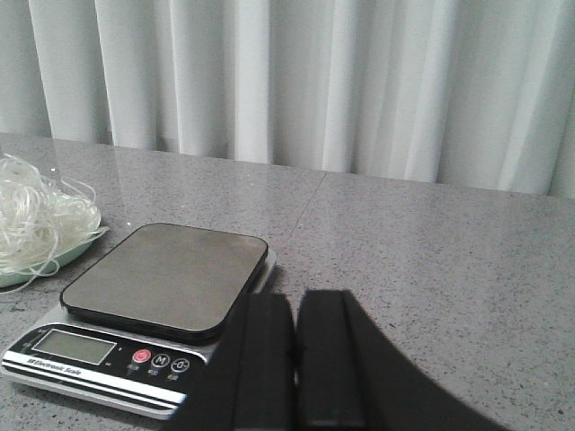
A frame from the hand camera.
Question: distance camera the spot at pixel <455, 125>
In centimeters, please. Leave out the unit.
Answer: 68.2

Question: is the spot at pixel <262, 21> further away than 90 cm from cam
(yes/no)
Answer: no

Question: How far is the spot at pixel <287, 162> from where the picture was taken? In centimeters, please. Leave out the unit.
Answer: 76.7

